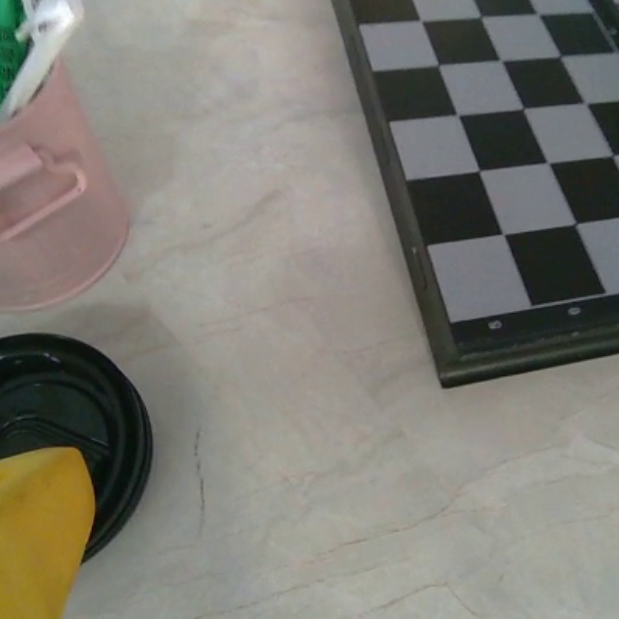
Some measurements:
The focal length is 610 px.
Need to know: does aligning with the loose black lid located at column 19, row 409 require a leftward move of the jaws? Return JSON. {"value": true}
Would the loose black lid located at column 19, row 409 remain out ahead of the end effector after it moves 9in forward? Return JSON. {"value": false}
